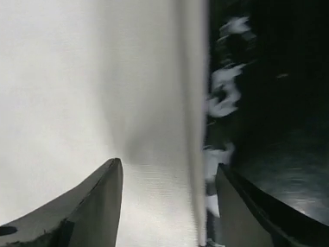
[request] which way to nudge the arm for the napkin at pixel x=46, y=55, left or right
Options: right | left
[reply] left
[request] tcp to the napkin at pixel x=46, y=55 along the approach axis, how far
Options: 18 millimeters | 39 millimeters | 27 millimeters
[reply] 39 millimeters
